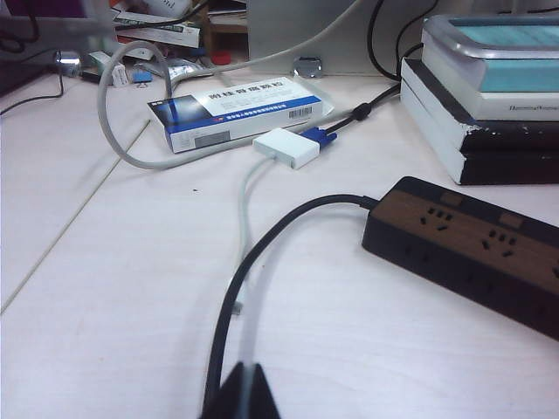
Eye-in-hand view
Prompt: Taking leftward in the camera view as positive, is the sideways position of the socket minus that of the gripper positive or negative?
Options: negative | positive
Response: negative

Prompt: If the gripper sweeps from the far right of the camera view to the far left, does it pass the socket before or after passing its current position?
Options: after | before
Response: before

